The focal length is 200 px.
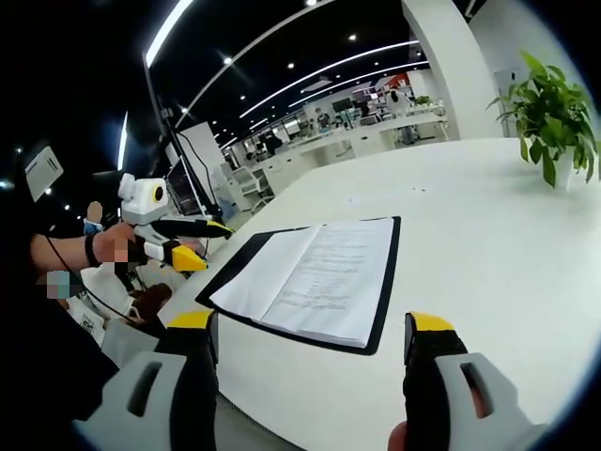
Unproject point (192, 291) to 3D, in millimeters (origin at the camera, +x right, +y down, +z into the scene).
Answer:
(-354, 190, 515)

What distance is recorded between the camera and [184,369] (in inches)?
2.73

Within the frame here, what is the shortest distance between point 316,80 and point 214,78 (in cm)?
378.1

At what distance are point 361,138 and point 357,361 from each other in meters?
2.435

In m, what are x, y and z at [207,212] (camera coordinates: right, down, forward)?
(-0.438, -0.074, 0.779)

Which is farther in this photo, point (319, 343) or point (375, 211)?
point (375, 211)

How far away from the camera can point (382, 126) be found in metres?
2.303

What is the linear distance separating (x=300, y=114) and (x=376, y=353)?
6.438 m

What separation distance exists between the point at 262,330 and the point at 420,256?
0.978 ft

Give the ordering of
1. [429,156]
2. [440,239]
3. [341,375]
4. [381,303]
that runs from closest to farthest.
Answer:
1. [341,375]
2. [381,303]
3. [440,239]
4. [429,156]

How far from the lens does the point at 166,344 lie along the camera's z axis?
86 millimetres

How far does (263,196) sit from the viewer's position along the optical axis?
3.530 meters

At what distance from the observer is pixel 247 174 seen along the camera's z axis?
327.7 cm

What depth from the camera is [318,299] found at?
1.012 feet

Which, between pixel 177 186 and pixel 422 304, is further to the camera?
pixel 177 186

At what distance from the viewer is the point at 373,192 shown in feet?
1.960

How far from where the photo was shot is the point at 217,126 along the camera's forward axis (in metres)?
4.655
